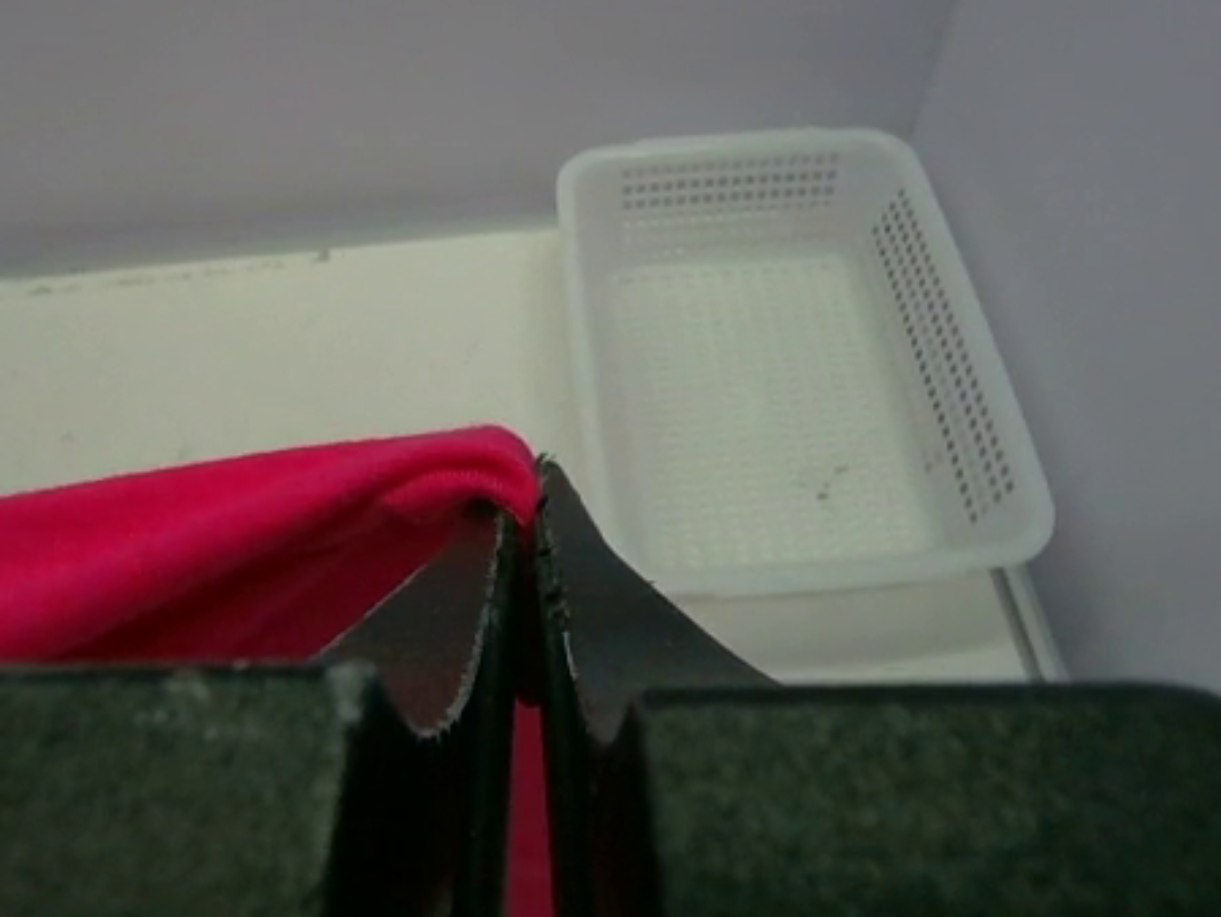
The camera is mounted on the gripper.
- Could you tell me the width of the basket?
- 10.4 inches
- Give me the range from the camera to the basket.
- 30.1 inches
